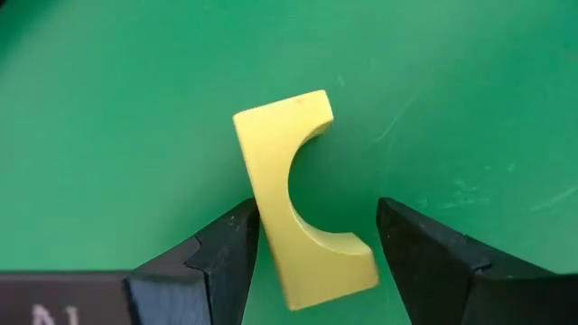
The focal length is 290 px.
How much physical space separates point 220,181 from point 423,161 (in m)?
0.076

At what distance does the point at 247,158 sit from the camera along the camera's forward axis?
0.091 meters

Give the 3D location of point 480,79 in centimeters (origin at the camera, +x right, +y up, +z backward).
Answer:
(7.3, 3.3, -11.2)

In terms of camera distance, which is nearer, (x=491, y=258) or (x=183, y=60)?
(x=491, y=258)

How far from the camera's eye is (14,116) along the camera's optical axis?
0.107 metres

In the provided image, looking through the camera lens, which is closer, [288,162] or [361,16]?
[288,162]

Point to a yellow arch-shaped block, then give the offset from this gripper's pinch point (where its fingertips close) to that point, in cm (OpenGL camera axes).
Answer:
[274,186], offset (-1.5, 1.3, 1.8)

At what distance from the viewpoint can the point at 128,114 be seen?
0.108 m

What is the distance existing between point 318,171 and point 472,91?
0.221 ft

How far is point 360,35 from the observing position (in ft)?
0.366

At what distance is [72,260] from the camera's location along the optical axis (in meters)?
0.106

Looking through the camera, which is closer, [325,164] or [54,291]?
[54,291]

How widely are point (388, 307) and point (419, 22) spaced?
0.109m

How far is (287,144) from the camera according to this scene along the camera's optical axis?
0.301 feet

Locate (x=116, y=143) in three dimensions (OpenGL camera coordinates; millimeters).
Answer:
(-65, 8, -108)

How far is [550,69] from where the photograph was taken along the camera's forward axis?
0.369 feet

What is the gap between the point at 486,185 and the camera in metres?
0.111

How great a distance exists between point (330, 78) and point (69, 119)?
0.099m
